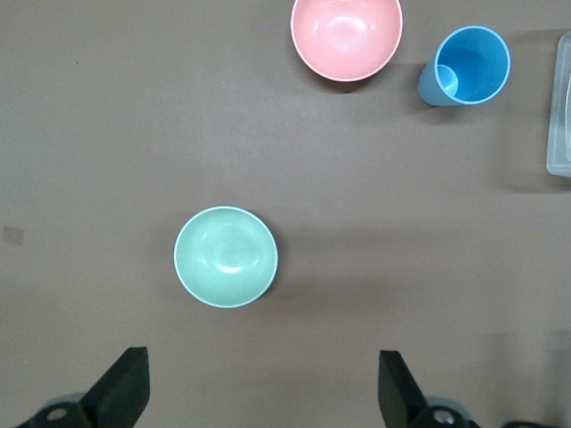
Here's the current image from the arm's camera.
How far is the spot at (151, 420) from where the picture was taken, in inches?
23.5 in.
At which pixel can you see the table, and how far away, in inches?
(262, 403), 23.2 in
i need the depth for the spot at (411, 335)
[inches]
22.4 in.
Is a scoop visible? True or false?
False.
